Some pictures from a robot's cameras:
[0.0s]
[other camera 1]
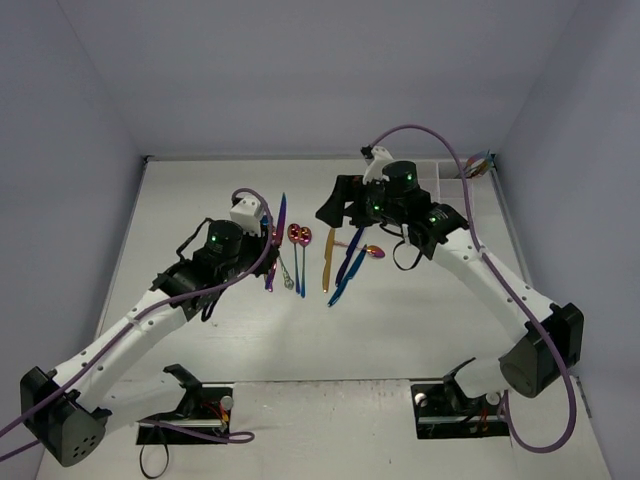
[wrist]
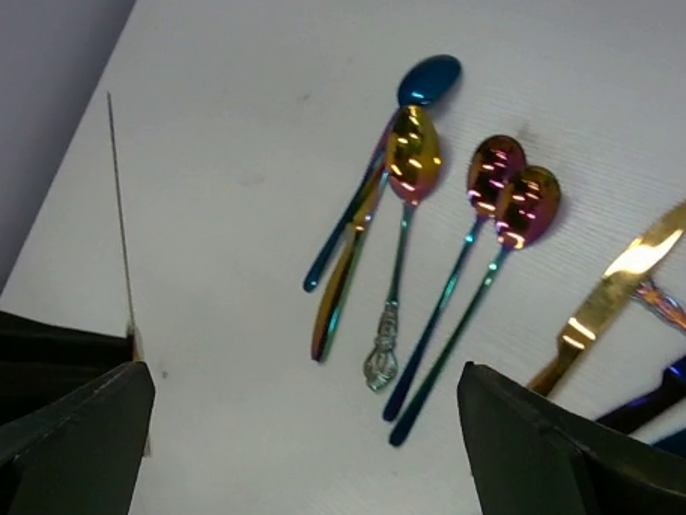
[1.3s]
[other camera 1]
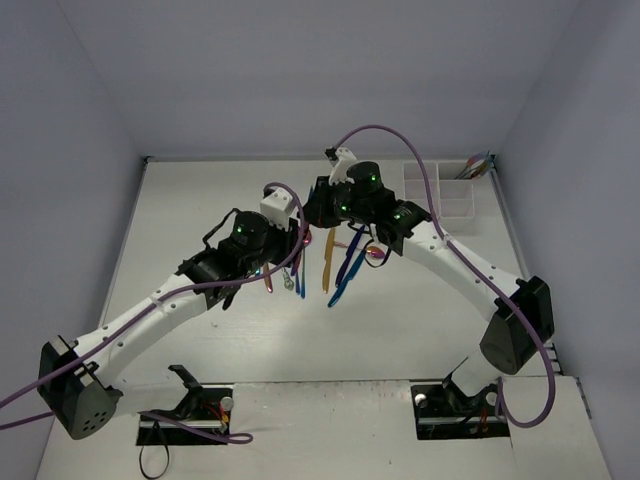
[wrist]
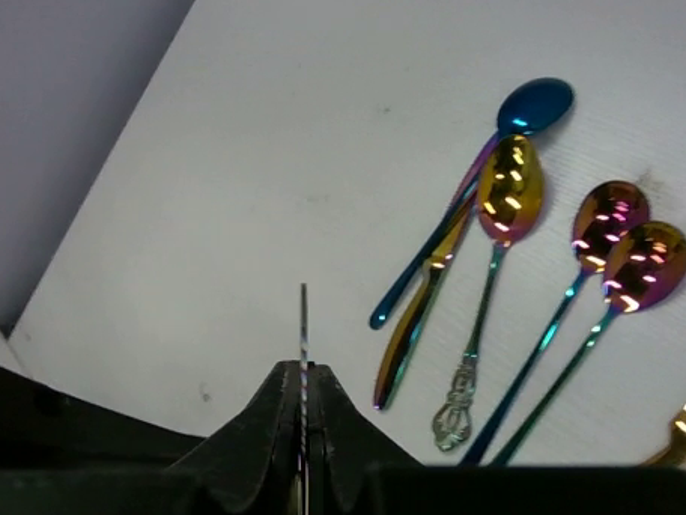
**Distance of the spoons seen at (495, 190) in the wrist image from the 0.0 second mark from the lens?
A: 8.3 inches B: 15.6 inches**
B

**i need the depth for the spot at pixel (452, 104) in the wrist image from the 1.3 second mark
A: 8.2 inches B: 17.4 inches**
B

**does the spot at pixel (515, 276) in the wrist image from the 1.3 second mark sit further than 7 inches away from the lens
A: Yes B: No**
A

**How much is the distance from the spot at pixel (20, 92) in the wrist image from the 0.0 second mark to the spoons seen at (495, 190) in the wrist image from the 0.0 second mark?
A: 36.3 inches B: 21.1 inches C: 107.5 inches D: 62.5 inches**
B

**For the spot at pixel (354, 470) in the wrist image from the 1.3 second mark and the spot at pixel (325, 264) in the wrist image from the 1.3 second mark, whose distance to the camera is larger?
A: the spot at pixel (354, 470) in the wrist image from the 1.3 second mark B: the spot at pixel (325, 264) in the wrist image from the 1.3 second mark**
B

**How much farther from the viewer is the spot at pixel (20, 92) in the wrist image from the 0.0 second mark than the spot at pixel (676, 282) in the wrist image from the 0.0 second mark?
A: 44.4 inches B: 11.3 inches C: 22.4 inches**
B

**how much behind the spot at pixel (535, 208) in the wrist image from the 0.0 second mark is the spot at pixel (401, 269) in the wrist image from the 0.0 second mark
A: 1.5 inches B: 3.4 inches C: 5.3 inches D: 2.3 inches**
D

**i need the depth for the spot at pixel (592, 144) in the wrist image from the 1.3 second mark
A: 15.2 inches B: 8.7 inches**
A

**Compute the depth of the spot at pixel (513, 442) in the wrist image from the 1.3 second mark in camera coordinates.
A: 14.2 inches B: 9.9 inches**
A

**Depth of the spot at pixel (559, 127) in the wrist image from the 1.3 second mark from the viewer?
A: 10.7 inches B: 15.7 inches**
B

